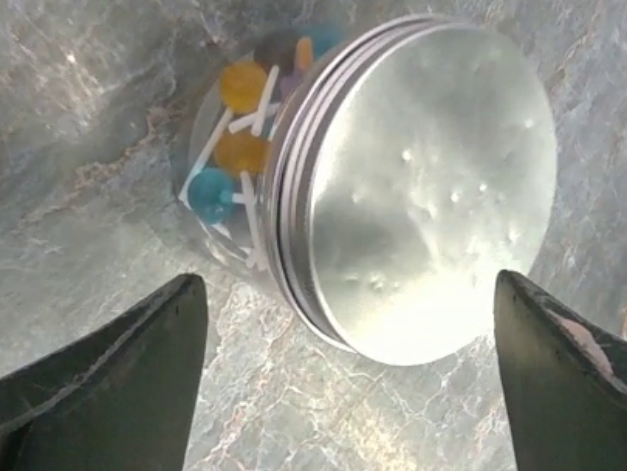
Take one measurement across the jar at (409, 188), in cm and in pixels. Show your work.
Actual size ≈ 9.8 cm
Edges: (192, 135), (547, 223)
Size in pixels = √((547 − 192)² + (223 − 135)²) = 366 px
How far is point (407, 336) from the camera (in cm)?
15.8
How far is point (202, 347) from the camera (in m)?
0.144
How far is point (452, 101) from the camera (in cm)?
15.0
